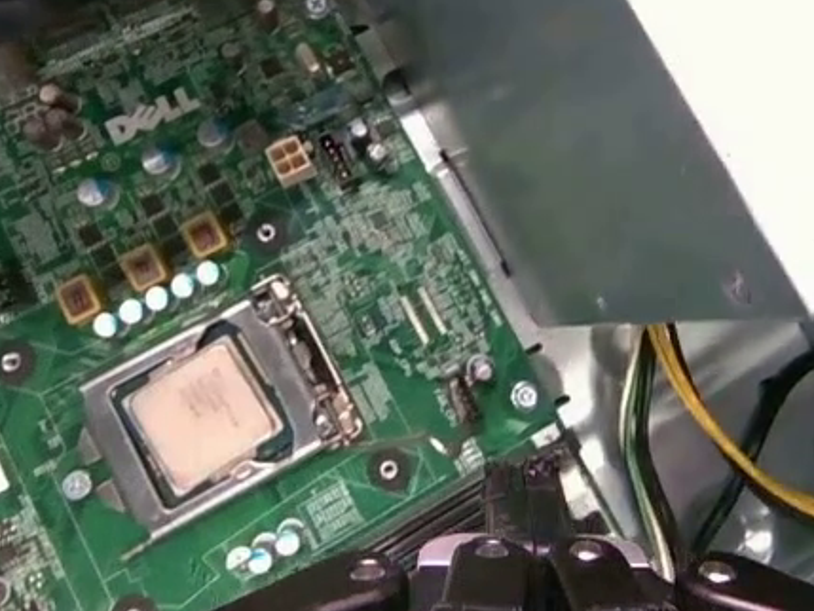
how far between the small square silver-topped cpu near (203, 418) and the motherboard near (200, 344)
Answer in mm.
20 mm
check: width of the small square silver-topped cpu near (203, 418) < 20 mm?
no
please estimate depth for the motherboard
Answer in mm.
204 mm
How far is the small square silver-topped cpu near (203, 418) from where the picture was taken? Answer in mm.
200 mm
